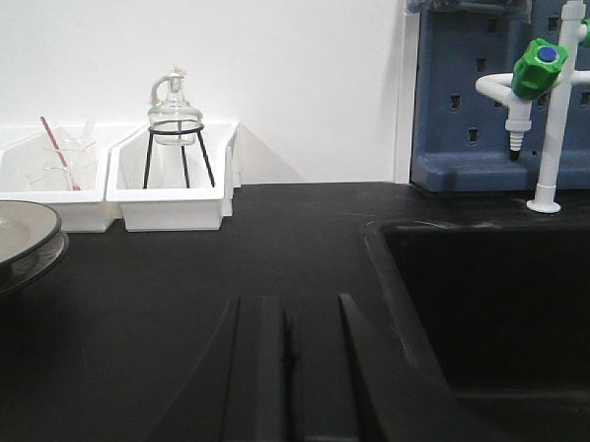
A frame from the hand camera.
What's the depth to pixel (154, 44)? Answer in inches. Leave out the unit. 31.0
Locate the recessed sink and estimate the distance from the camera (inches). (496, 307), 27.5 in
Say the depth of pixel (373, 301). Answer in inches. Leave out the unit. 19.8
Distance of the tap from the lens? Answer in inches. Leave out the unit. 18.2
